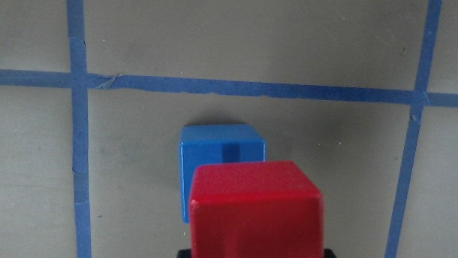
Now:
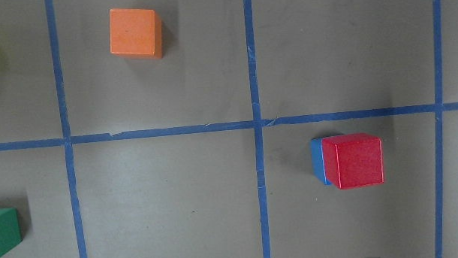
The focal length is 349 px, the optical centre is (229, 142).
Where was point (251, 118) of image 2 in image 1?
[65, 68]
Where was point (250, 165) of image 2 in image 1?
[60, 161]
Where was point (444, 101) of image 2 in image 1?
[429, 89]
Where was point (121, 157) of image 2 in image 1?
out of view
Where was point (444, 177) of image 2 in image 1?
[405, 218]
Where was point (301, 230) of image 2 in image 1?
out of view
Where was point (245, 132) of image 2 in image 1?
[53, 95]
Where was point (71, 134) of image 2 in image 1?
out of view
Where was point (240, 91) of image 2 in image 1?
[45, 8]
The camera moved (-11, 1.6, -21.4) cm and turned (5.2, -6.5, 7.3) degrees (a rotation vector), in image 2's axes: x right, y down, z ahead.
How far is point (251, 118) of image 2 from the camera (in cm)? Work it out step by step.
In image 1: (65, 68)
Lens distortion: small
With the camera's turn undone = (65, 68) rotated by (-5.2, 6.5, -7.3) degrees = (107, 121)
Disparity in x = 107 − 251 = -144 px
Pixels from centre = 107 − 229 = -122 px
Depth = (focal length × move right − pixels from centre × move ahead) / disparity = (349 × (-11) − (-122) × (-21.4)) / (-144) = (-3839 − 2610.8) / (-144) = -6449.8 / (-144) = 44.8 cm
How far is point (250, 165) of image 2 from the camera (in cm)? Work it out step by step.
In image 1: (60, 161)
Lens distortion: small
With the camera's turn undone = (60, 161) rotated by (-5.2, 6.5, -7.3) degrees = (110, 210)
Disparity in x = 110 − 250 = -140 px
Pixels from centre = 110 − 229 = -119 px
Depth = (focal length × move right − pixels from centre × move ahead) / disparity = (349 × (-11) − (-119) × (-21.4)) / (-140) = (-3839 − 2546.6) / (-140) = -6385.6 / (-140) = 45.6 cm
